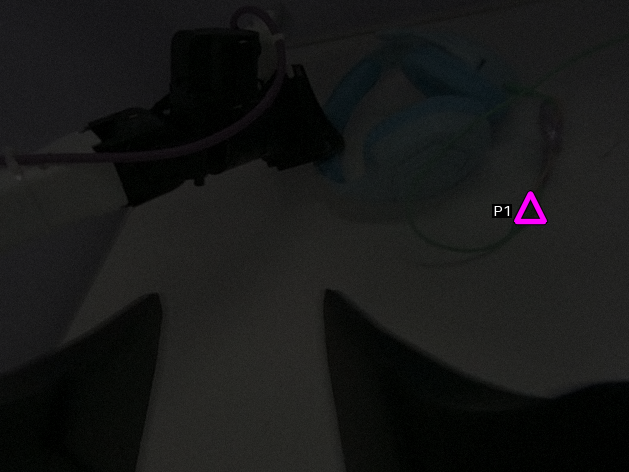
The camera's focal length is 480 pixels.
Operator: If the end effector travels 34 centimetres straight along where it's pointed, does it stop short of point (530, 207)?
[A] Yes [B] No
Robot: B
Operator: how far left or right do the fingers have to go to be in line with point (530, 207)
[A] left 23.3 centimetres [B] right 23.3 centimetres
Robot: B
